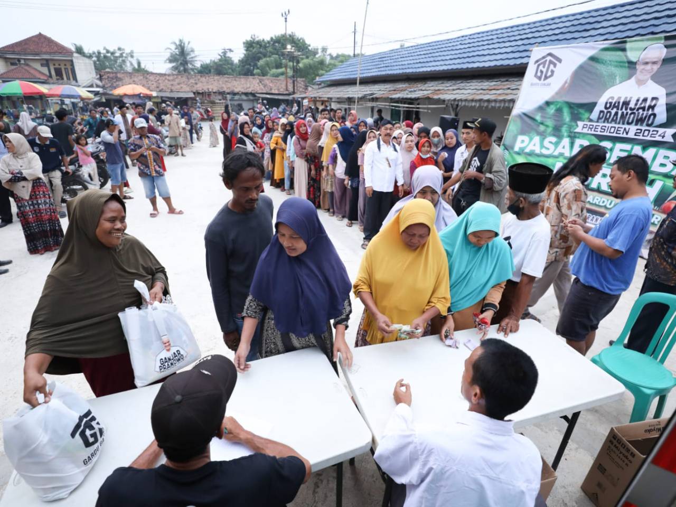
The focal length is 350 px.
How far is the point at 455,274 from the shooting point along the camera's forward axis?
2.25 m

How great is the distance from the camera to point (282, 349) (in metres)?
2.00

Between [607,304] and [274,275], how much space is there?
248 centimetres

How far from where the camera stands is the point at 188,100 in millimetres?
31016

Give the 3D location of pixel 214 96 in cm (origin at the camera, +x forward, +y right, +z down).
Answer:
(3197, -1137, -1448)

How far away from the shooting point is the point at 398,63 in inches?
513

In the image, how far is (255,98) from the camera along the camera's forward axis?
33.7 m

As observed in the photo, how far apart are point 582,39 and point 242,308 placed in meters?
8.55

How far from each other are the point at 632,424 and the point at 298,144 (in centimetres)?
674

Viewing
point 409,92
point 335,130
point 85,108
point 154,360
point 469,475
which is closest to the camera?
point 469,475

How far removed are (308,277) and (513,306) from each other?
1501 mm

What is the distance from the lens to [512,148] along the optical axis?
6316 millimetres

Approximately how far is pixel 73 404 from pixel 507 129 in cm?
714

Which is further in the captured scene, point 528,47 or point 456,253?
point 528,47

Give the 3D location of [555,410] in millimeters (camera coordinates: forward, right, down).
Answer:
(1641, 1031, 741)

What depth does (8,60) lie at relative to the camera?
32.0 metres

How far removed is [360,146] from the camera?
19.8 ft

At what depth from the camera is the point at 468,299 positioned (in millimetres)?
2260

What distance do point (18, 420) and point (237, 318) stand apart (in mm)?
1303

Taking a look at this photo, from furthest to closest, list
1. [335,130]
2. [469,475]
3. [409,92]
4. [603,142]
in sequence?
[409,92]
[335,130]
[603,142]
[469,475]

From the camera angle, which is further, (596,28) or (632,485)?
(596,28)

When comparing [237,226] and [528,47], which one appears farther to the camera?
[528,47]

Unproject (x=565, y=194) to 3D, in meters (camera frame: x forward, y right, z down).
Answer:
(2.89, 1.89, -0.49)
